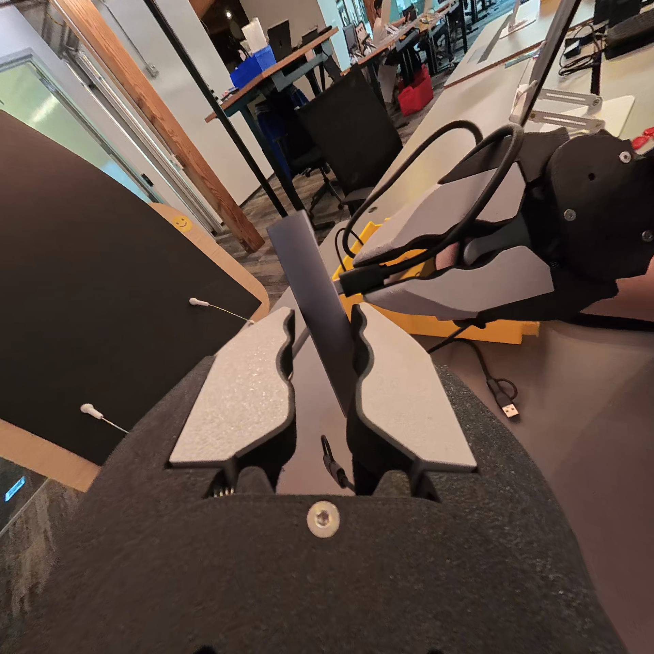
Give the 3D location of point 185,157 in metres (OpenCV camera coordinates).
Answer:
(-1.303, -1.560, 2.527)

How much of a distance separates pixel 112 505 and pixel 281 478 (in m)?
0.380

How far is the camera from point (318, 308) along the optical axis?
134 millimetres

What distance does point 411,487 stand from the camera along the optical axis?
0.065 metres

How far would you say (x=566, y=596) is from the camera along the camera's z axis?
0.145 ft

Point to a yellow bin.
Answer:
(442, 325)

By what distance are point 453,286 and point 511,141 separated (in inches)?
3.02

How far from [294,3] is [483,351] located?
24.464ft

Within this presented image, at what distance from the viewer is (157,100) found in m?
2.313

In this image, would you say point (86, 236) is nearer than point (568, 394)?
No

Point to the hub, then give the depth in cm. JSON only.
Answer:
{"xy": [311, 293], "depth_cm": 13.3}

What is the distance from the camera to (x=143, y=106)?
2271 mm

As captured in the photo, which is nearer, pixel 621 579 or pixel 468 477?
pixel 468 477

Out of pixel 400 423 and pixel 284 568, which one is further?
pixel 400 423

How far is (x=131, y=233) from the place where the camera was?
37.4 centimetres

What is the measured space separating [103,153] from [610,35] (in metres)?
4.415

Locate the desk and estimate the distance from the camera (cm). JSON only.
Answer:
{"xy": [584, 442], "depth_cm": 26.8}

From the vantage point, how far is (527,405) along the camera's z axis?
0.312 meters

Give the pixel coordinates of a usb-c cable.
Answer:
[405,168]

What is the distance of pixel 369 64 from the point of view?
137.93 inches

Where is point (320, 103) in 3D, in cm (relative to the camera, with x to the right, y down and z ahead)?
(-2.9, -102.3, 125.6)
